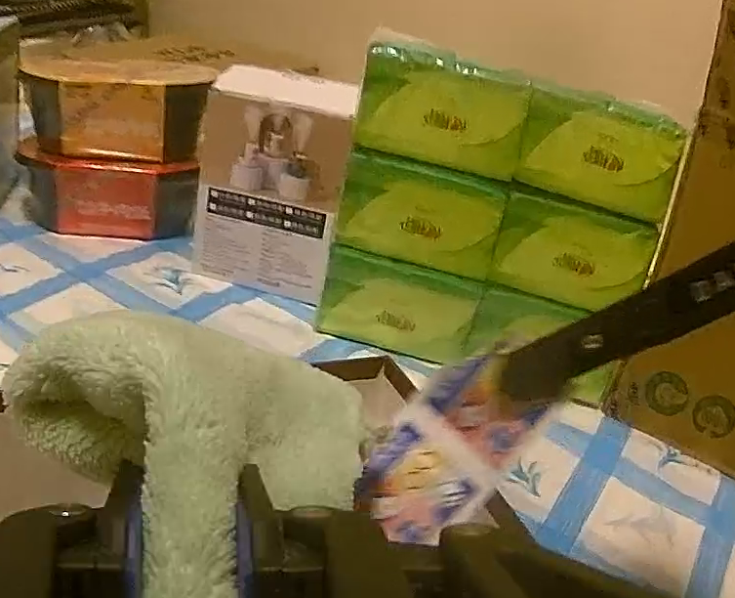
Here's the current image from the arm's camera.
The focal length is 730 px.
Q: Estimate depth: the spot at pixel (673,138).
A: 52.8 centimetres
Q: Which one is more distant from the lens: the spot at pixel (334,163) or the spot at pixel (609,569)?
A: The spot at pixel (334,163)
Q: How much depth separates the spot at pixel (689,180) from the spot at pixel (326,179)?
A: 10.0 centimetres
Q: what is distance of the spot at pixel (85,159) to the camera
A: 66.4 centimetres
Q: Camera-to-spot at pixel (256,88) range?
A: 60.9 centimetres
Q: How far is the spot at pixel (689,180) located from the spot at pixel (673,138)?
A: 3.7 centimetres
